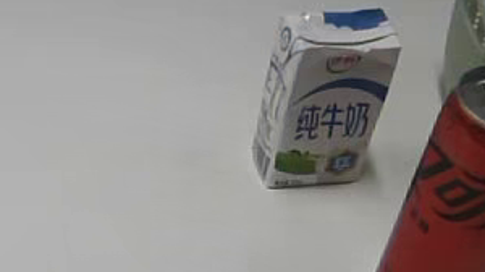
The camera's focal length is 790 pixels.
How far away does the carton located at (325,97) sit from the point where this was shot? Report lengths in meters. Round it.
Somewhere near 0.45 meters.
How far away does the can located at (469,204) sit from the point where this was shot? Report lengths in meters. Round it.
That's 0.36 meters.
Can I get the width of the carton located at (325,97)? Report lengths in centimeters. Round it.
The carton located at (325,97): about 7 centimeters.
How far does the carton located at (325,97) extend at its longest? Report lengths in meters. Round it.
around 0.11 meters
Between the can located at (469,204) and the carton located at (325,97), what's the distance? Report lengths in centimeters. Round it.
Just about 12 centimeters.
